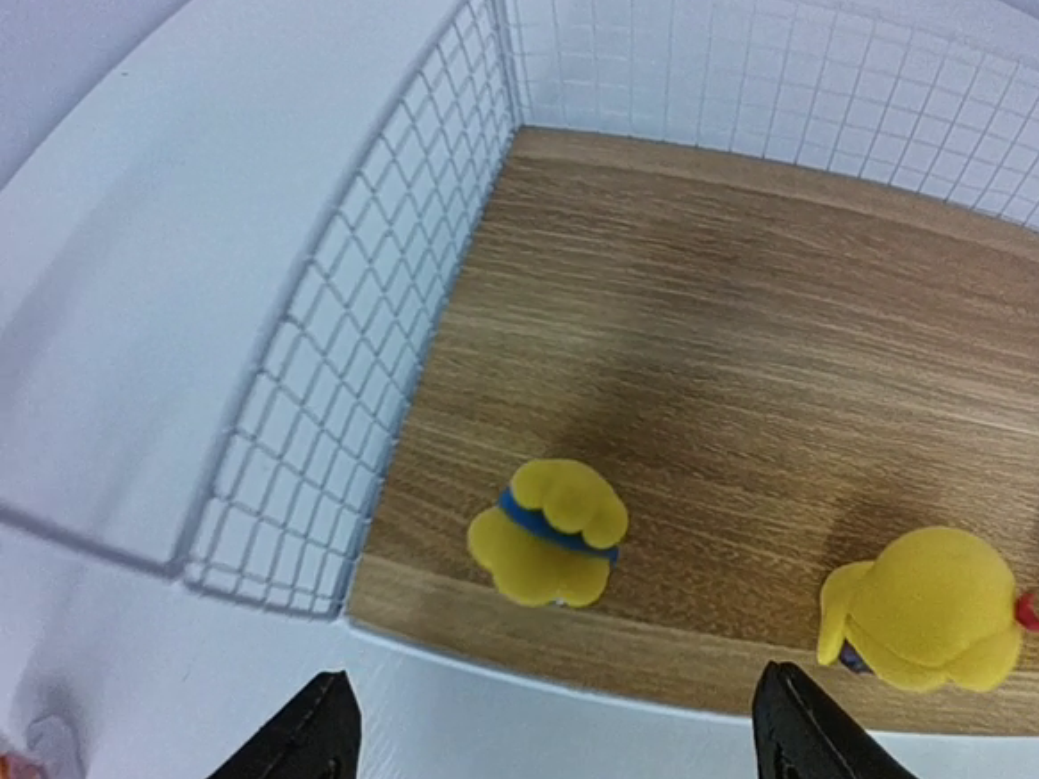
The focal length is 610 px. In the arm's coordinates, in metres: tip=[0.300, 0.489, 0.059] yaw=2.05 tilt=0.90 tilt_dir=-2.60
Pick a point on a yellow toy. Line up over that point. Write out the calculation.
Yellow toy: pixel (548, 533)
Where the gripper would land: (572, 691)
Offset right in the picture ≈ -0.001 m
Offset up in the picture ≈ 0.032 m
Picture right, in the arm's axes = (cos(yaw), sin(yaw)) = (cos(2.05), sin(2.05)) = (-0.461, 0.887)
Picture up, in the arm's axes = (-sin(yaw), cos(yaw)) = (-0.887, -0.461)
Move = offset right × picture right + offset up × picture up = -0.001 × (-0.461, 0.887) + 0.032 × (-0.887, -0.461) = (-0.028, -0.016) m
Target = tip + move = (0.300, 0.489) + (-0.028, -0.016) = (0.272, 0.473) m
Length of the move = √((-0.028)² + (-0.016)²) = 0.032 m
Lined up before the move (within 0.02 m)? 0.032 ≥ 0.02, so no
